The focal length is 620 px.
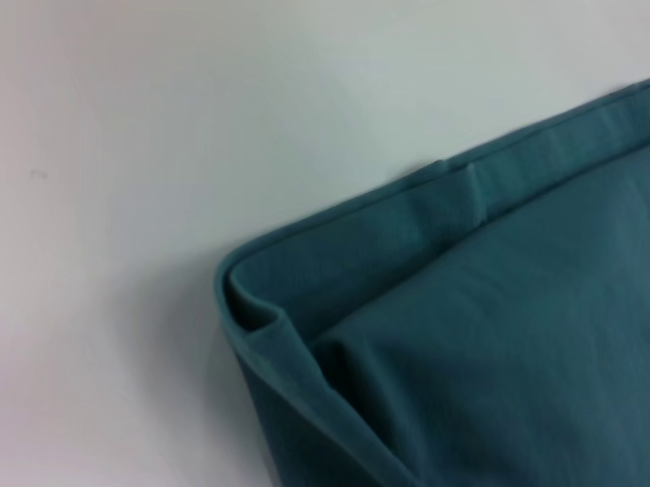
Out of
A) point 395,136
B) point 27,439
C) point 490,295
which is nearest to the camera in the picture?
point 27,439

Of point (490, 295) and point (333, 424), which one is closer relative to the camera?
point (333, 424)

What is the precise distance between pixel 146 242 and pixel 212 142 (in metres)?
0.047

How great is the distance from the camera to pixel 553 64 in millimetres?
345

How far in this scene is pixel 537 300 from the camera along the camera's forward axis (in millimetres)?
232

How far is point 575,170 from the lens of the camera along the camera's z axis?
0.317 metres

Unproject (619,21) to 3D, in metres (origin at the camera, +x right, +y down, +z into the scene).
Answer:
(0.192, -0.145, 0.398)

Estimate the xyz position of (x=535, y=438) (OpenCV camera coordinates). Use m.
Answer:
(0.073, 0.065, 0.211)

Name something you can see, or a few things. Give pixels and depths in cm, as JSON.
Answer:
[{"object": "shirt", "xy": [335, 294], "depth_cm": 22.2}]

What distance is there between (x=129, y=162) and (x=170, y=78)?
1.55 inches

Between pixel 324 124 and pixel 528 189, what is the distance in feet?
0.355

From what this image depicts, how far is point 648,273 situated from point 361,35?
0.169 meters

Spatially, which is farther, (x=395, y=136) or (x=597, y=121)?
(x=597, y=121)

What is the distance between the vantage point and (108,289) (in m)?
0.189

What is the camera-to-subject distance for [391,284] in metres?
0.236

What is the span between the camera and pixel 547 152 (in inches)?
12.28

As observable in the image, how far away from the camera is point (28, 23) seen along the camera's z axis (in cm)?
20.8

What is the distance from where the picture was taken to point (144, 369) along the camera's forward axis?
18.6 cm
